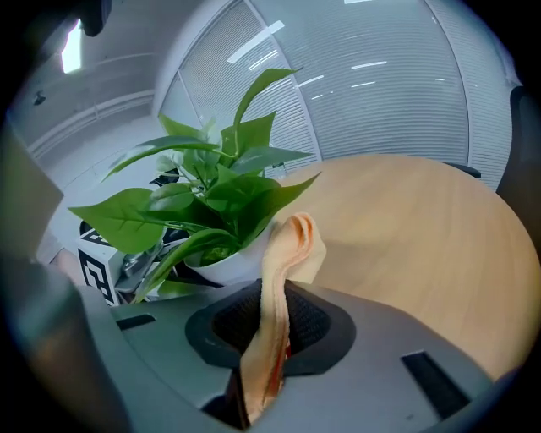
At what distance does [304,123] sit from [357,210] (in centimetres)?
81.5

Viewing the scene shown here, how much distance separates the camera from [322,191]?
1.215ft

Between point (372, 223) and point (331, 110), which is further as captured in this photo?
point (331, 110)

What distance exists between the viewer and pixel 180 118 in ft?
4.085

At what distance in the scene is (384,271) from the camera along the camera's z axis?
0.392 feet

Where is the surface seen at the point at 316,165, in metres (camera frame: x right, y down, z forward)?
(0.269, -0.311, 0.721)

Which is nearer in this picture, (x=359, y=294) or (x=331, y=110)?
(x=359, y=294)

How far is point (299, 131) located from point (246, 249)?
96.1cm

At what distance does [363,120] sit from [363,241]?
32.93 inches

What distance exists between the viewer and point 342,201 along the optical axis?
0.282 meters

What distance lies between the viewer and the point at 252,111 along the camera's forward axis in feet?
2.798

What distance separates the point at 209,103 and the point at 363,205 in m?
1.560

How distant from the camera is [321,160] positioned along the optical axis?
85.2 cm

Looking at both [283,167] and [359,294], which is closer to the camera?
[359,294]

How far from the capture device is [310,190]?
409 mm

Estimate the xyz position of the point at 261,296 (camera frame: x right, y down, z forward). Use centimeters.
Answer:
(-0.9, 6.6, 9.6)

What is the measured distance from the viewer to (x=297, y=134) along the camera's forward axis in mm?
827
